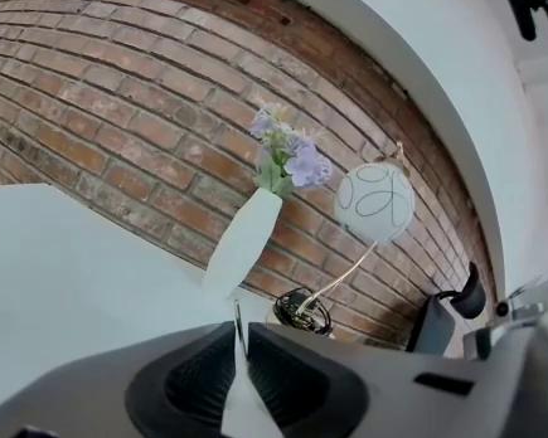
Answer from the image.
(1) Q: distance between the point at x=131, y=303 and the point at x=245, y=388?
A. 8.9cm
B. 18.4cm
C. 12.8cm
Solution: B. 18.4cm
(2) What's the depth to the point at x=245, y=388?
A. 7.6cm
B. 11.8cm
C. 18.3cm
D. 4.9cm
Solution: C. 18.3cm
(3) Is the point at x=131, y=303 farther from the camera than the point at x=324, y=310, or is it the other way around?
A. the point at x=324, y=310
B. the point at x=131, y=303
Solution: A. the point at x=324, y=310
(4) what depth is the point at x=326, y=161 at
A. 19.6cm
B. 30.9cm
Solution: B. 30.9cm
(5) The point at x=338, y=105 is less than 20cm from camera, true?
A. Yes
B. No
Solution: B. No
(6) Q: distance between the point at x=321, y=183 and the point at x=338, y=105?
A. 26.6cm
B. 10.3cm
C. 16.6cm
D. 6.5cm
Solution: A. 26.6cm
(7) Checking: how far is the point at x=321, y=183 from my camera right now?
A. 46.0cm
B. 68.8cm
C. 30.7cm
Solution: C. 30.7cm
